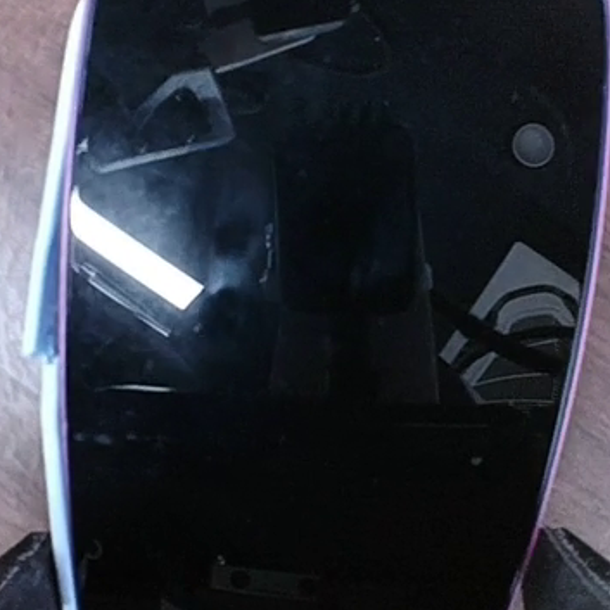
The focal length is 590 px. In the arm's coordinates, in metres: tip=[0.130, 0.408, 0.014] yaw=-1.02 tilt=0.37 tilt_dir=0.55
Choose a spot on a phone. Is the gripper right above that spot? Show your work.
Phone: at (317, 284)
Spot straight below the gripper: (299, 575)
Error right in the picture ≈ 0.003 m
Error up in the picture ≈ 0.052 m
Picture right, in the arm's axes = (cos(yaw), sin(yaw)) = (cos(-1.02), sin(-1.02)) = (0.523, -0.852)
Picture up, in the arm's axes = (-sin(yaw), cos(yaw)) = (0.852, 0.523)
Move = error right × picture right + error up × picture up = 0.003 × (0.523, -0.852) + 0.052 × (0.852, 0.523) = (0.046, 0.025) m
Target = tip + move = (0.130, 0.408) + (0.046, 0.025) = (0.176, 0.433) m
Distance to move = √(0.046² + 0.025²) = 0.052 m
Lined up (within 0.02 m)? 0.052 ≥ 0.02, so no
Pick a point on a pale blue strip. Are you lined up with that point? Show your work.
Pale blue strip: at (57, 232)
Spot straight below the gripper: (299, 575)
Error right in the picture ≈ -0.032 m
Error up in the picture ≈ 0.059 m
Picture right, in the arm's axes = (cos(yaw), sin(yaw)) = (cos(-1.02), sin(-1.02)) = (0.523, -0.852)
Picture up, in the arm's axes = (-sin(yaw), cos(yaw)) = (0.852, 0.523)
Move = error right × picture right + error up × picture up = -0.032 × (0.523, -0.852) + 0.059 × (0.852, 0.523) = (0.034, 0.058) m
Target = tip + move = (0.130, 0.408) + (0.034, 0.058) = (0.164, 0.466) m
Distance to move = √(0.034² + 0.058²) = 0.067 m
Lined up (within 0.02 m)? 0.067 ≥ 0.02, so no
